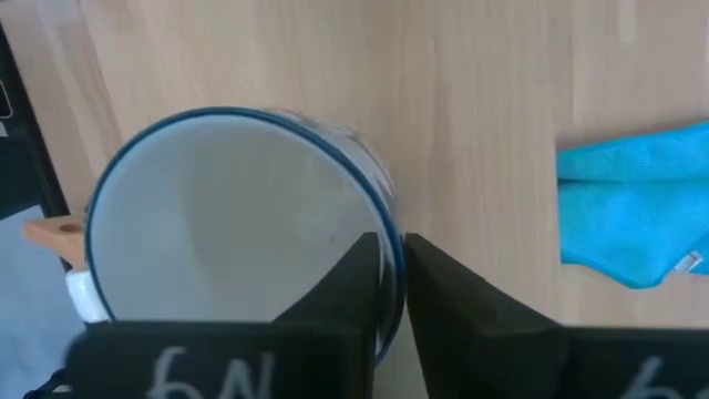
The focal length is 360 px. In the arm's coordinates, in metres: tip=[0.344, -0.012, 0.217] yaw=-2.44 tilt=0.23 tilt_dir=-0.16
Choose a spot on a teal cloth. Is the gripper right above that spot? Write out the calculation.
Teal cloth: pixel (634, 181)
Where the gripper would land: (389, 260)
Offset right in the image: about 0.180 m
Offset up in the image: about 0.000 m
Image right, in the arm's axes = (cos(yaw), sin(yaw)) = (cos(-2.44), sin(-2.44)) = (-0.764, -0.645)
Image up, in the arm's axes = (-sin(yaw), cos(yaw)) = (0.645, -0.764)
Move = offset right * image right + offset up * image up = 0.180 * (-0.764, -0.645) + 0.000 * (0.645, -0.764) = (-0.138, -0.116) m
New position = tip + move = (0.344, -0.012) + (-0.138, -0.116) = (0.206, -0.128) m
Distance to move = sqrt((-0.138)^2 + (-0.116)^2) = 0.180 m
Lined up (within 0.02 m)? 0.180 >= 0.02, so no
